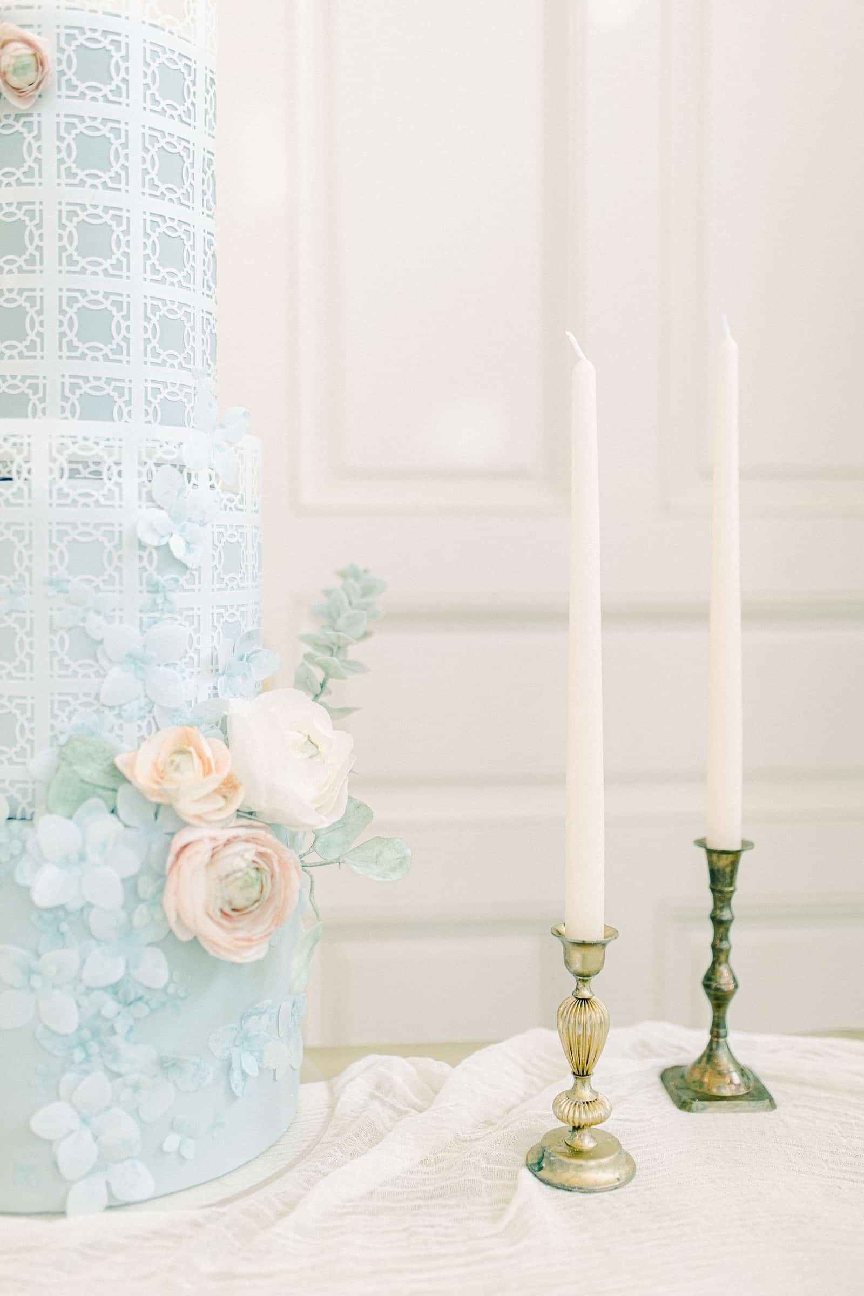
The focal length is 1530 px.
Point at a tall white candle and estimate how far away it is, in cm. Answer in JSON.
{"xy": [585, 675], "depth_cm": 61.0}
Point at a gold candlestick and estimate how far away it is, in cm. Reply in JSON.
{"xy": [580, 1102], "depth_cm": 62.8}
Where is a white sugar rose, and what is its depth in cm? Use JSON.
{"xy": [289, 758], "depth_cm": 61.8}
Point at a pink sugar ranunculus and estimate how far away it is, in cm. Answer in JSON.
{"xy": [229, 889], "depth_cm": 59.1}
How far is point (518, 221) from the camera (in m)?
0.938
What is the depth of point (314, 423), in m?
0.940
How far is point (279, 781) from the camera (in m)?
0.611
